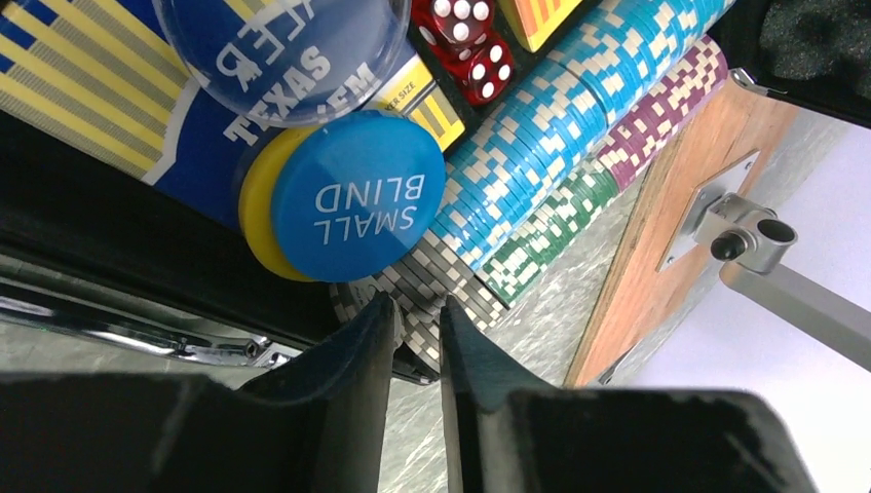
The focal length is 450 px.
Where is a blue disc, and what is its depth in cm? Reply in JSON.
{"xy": [361, 179], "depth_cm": 11.1}
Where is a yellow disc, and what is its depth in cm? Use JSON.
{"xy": [255, 197], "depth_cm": 10.4}
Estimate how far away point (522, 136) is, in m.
0.141
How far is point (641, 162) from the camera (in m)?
0.183
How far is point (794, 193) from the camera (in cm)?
72.2
